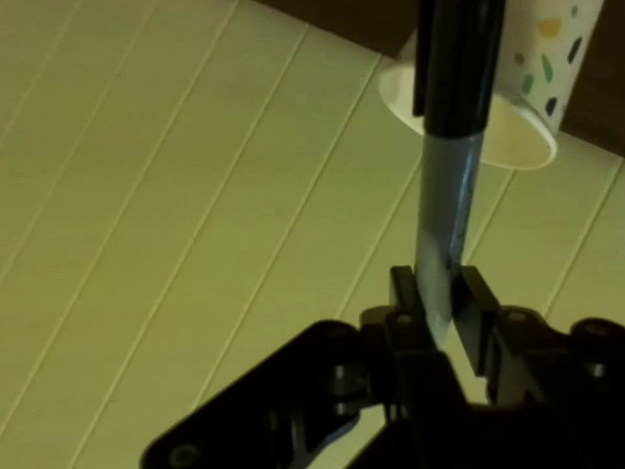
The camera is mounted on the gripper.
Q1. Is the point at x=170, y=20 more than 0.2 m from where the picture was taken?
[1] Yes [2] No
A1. [1]

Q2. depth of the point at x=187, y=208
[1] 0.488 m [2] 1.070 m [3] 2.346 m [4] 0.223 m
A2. [1]

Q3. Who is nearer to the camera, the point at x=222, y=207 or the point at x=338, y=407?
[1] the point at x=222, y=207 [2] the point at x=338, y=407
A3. [2]

